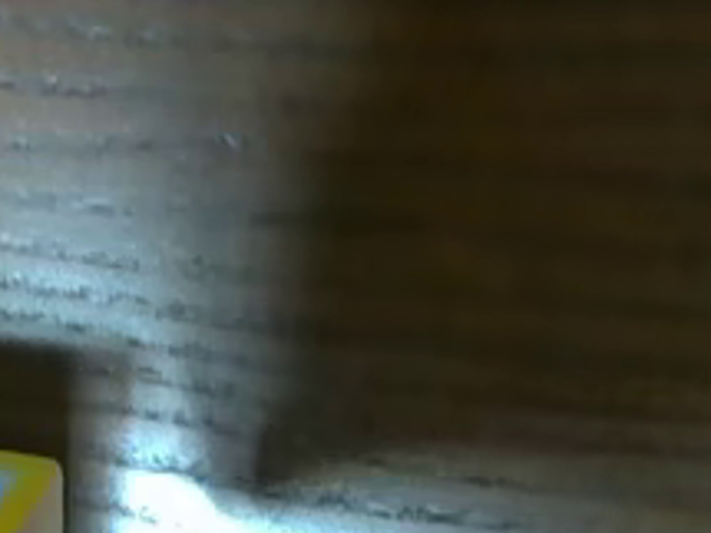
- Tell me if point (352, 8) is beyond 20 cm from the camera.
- no
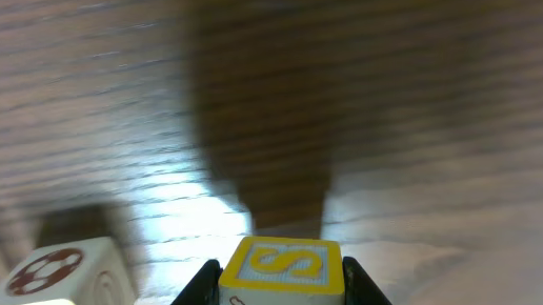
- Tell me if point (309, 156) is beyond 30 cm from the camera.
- no
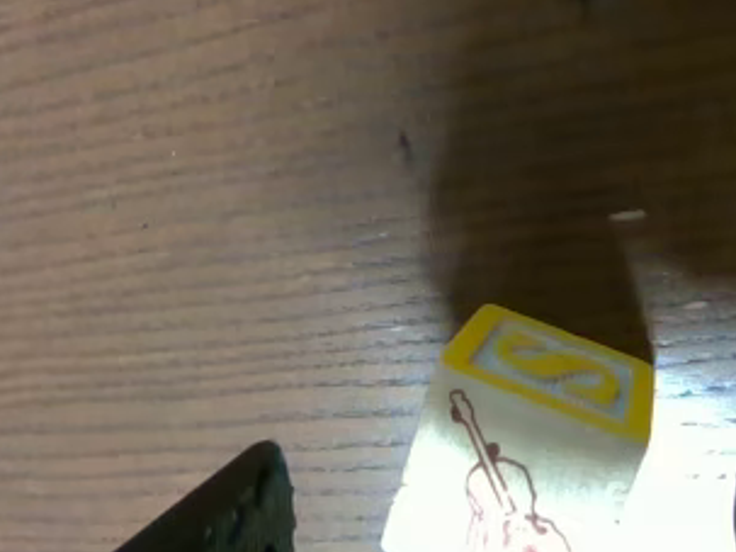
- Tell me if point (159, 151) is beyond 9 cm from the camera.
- yes
